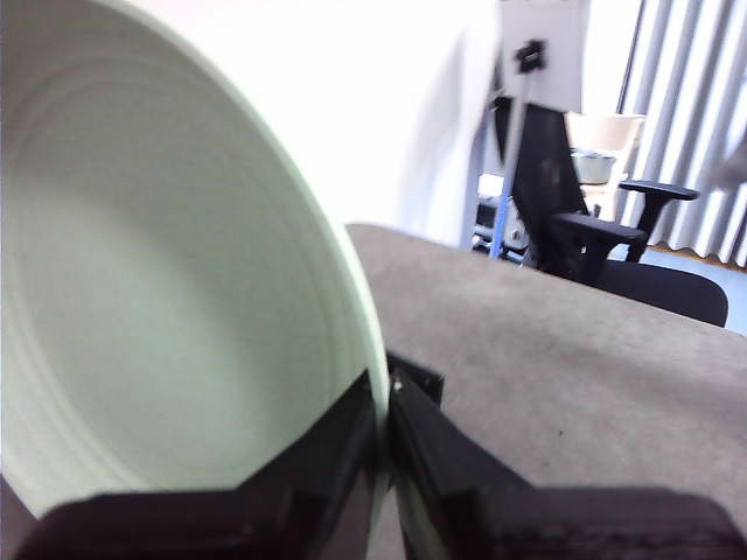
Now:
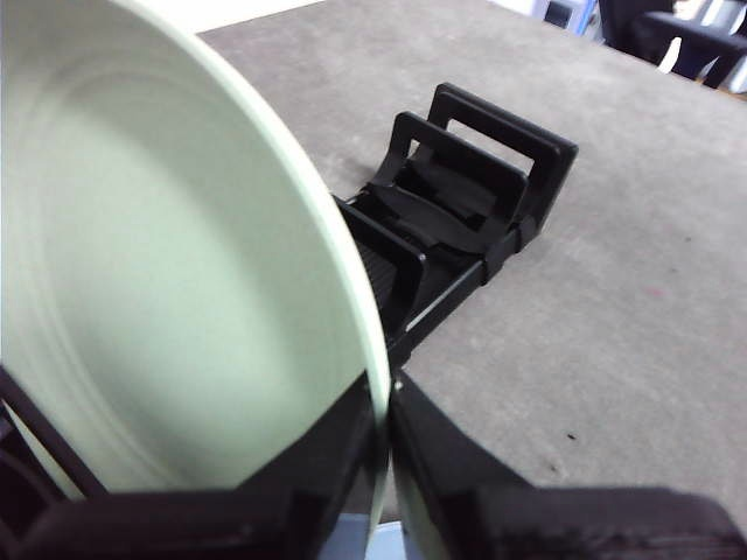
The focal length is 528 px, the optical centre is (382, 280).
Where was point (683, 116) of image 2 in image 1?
[565, 316]
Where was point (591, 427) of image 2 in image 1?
out of view
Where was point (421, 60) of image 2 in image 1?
hidden
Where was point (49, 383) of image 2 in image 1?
out of view
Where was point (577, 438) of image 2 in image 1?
out of view
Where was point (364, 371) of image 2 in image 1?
on the gripper
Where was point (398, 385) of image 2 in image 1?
on the gripper
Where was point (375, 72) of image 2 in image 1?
hidden
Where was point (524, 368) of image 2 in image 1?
out of view
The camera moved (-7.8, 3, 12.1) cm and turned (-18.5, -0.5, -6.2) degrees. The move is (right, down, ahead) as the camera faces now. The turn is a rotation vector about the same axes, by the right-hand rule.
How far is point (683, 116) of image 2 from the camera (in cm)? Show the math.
In image 1: (565, 316)
Lens distortion: small
Corrected for the turn = (565, 316) rotated by (18.5, 0.5, 6.2) degrees = (579, 164)
Shift in x = 579 − 683 = -104 px
Pixels from centre = 579 − 382 = 197 px
Depth = (focal length × move right − pixels from centre × move ahead) / shift = (528 × (-7.8) − 197 × 12.1) / (-104) = (-4118.4 − 2383.7) / (-104) = -6502.1 / (-104) = 62.5 cm
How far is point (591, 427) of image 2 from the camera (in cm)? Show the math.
In image 1: out of view, so can't triangulate
Depth by eye ≈ 30.5 cm
